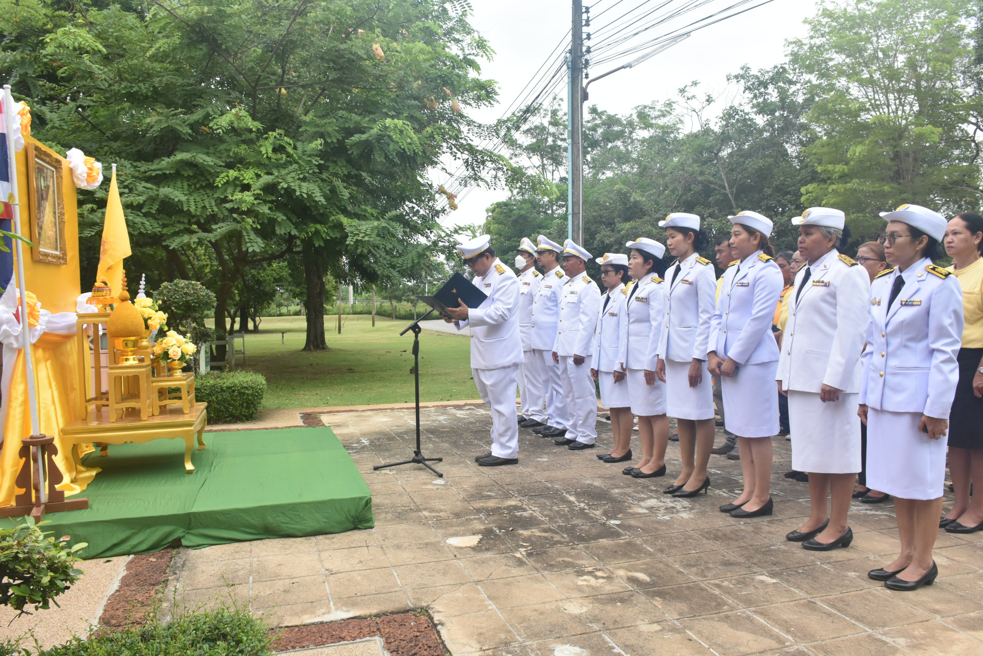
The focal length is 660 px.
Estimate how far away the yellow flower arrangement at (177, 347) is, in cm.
524.2
